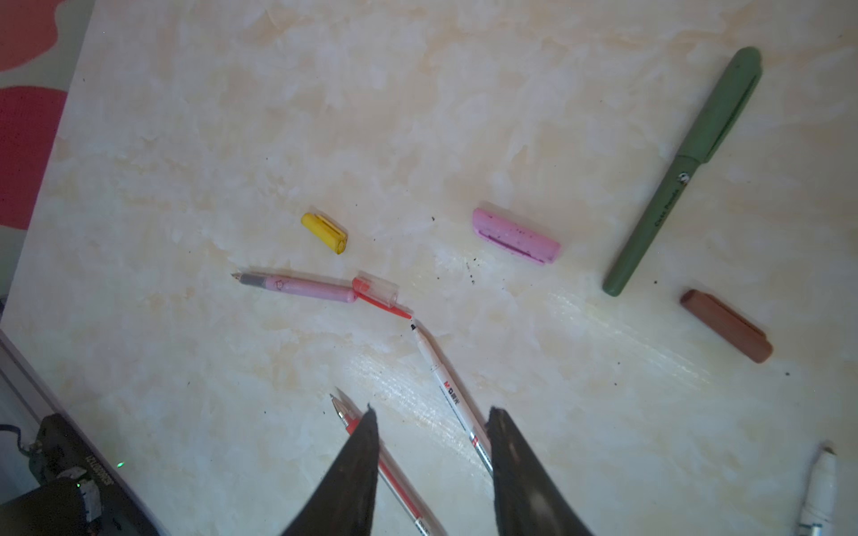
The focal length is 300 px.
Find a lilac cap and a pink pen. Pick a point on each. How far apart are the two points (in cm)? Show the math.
Lilac cap: at (515, 235), depth ≈ 18.9 cm
Pink pen: at (297, 285), depth ≈ 23.9 cm
Gap across the image ≈ 16.4 cm
Depth gap = 23.9 − 18.9 = 5.0 cm
Straight-line distance = √(gap across the image² + depth gap²) = √(16.4² + 5.0²) = 17.1 cm
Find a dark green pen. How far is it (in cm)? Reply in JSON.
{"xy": [683, 171], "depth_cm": 16.3}
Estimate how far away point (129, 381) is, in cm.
31.0
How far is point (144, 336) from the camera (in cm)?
30.5
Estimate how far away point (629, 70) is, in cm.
18.2
